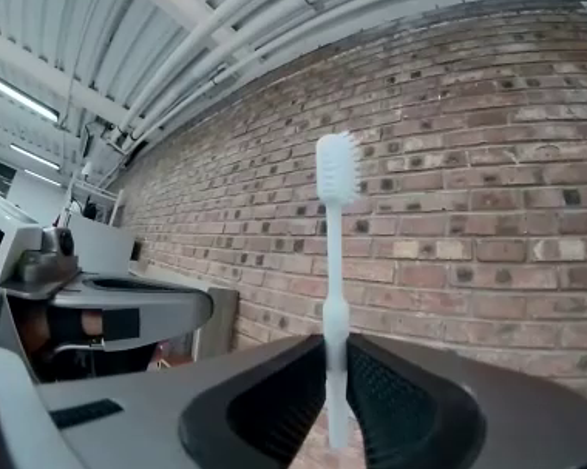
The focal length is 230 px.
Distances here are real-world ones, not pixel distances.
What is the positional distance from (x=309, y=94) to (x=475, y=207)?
80.0 centimetres

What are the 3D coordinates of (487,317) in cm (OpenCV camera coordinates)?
(38.2, 17.4, 36.1)

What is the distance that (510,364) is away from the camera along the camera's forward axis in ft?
1.002

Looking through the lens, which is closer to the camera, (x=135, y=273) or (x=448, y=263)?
(x=448, y=263)

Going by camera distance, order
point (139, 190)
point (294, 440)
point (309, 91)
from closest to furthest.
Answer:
point (294, 440)
point (309, 91)
point (139, 190)

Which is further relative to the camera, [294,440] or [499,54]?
[499,54]

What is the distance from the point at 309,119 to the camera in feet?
2.808

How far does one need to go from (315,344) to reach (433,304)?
1.487 ft

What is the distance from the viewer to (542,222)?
32.0 centimetres

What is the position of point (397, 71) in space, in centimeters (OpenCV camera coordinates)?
(34.4, -57.2, 65.6)

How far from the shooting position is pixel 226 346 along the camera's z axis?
0.772m

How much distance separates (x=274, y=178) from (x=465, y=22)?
95.6cm

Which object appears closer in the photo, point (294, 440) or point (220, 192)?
point (294, 440)

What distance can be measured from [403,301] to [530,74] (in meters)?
0.733

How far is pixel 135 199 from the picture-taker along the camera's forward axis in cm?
221.8

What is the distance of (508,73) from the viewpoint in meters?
0.406

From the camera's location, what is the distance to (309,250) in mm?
687

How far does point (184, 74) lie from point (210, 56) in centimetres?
59.2

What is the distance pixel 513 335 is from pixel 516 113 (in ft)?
1.775

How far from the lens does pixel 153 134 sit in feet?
7.978

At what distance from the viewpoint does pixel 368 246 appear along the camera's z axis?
571 millimetres

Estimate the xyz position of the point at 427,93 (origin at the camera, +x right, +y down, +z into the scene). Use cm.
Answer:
(39.2, -43.3, 56.5)

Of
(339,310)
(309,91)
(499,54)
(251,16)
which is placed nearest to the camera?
(339,310)
